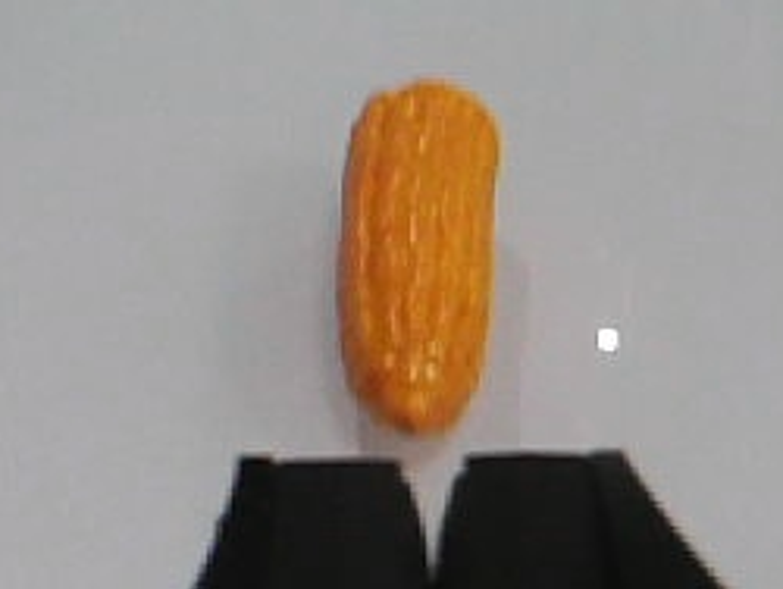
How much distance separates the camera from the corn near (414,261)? Approximately 40cm.
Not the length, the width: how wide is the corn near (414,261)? Maybe 4cm.
